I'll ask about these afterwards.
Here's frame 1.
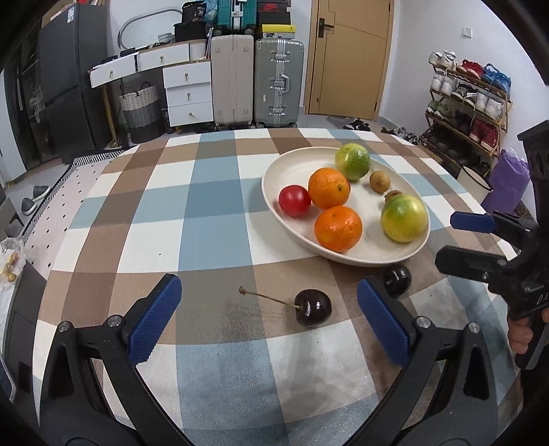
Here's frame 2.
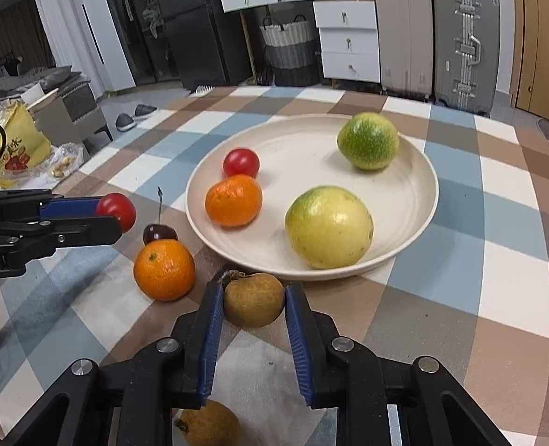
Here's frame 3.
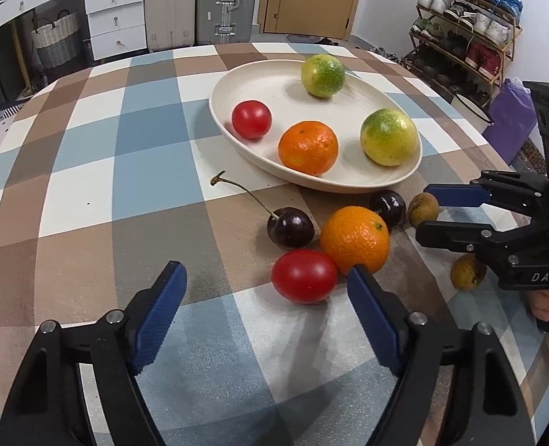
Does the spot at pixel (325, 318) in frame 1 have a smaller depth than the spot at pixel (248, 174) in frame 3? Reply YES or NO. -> YES.
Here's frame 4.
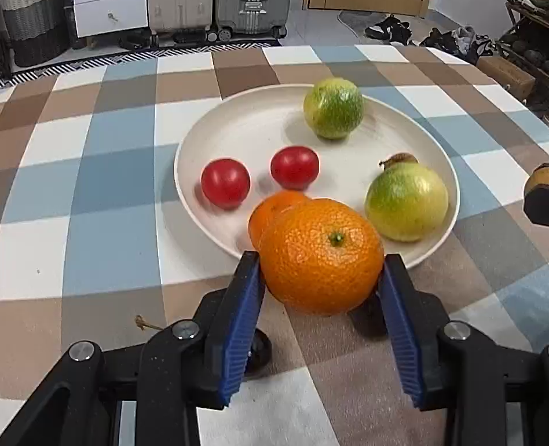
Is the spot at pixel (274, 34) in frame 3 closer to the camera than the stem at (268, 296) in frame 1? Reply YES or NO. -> NO.
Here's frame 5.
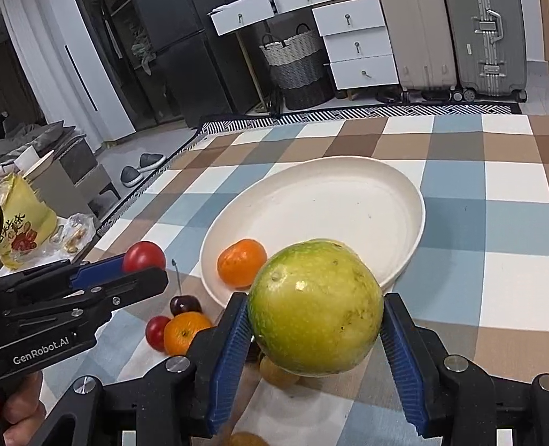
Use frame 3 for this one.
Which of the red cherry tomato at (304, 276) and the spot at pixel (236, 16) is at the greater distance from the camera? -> The spot at pixel (236, 16).
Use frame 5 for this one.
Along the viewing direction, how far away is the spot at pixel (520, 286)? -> ~22.2 cm.
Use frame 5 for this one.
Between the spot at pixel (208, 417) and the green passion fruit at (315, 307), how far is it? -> ~4.5 cm.
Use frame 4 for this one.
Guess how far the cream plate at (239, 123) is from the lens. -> ~38.4 cm.
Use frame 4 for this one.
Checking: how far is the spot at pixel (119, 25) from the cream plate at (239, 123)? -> ~192.0 cm.
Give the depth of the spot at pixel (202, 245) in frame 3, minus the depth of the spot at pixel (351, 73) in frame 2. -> -165.4 cm.
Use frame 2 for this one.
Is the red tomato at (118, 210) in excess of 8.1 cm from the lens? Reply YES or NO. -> YES.
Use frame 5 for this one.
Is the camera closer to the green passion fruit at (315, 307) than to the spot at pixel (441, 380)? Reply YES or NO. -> NO.
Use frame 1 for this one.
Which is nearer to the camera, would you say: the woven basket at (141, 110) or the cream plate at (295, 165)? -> The cream plate.
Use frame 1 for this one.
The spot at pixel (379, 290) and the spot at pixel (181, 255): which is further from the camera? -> The spot at pixel (181, 255).
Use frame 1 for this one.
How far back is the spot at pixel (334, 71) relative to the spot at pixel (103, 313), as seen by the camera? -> ~200.0 cm.
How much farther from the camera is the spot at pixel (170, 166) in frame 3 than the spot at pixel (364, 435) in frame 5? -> 4.5 cm.
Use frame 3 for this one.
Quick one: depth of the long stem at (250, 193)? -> ~23.4 cm.
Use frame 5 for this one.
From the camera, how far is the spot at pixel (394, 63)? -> ~179.0 cm.
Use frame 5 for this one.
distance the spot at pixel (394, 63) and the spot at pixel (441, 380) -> ~213.5 cm.
